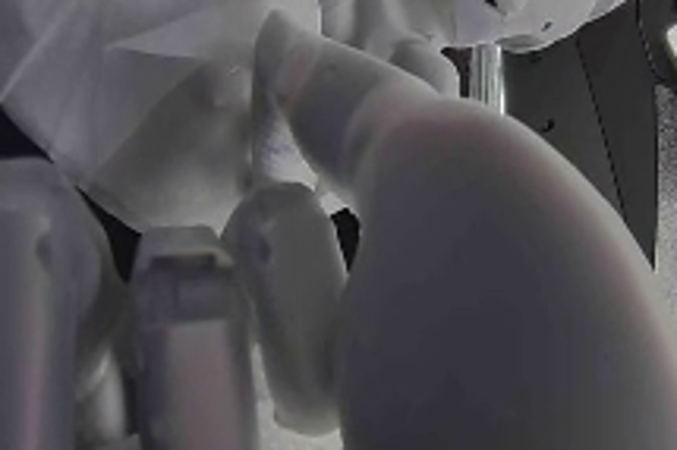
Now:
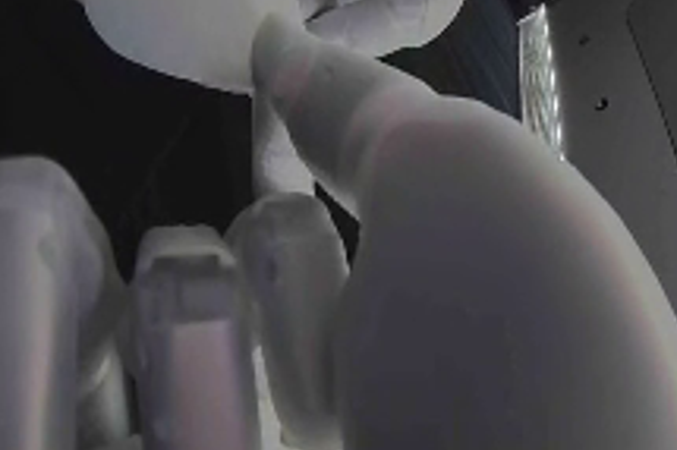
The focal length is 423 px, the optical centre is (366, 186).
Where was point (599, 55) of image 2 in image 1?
[548, 76]
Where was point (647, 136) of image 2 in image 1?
[589, 162]
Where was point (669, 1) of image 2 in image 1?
[620, 31]
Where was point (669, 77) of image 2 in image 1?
[615, 106]
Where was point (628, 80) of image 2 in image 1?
[574, 104]
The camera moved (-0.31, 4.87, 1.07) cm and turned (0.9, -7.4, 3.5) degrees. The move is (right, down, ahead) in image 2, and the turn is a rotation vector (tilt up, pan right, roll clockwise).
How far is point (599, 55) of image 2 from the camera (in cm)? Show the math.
Match in image 1: (548, 76)
Lens distortion: too large to triangulate
Depth: about 228.1 cm
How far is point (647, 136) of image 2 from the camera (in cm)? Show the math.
Match in image 1: (589, 162)
Lens distortion: too large to triangulate
Depth: about 175.3 cm
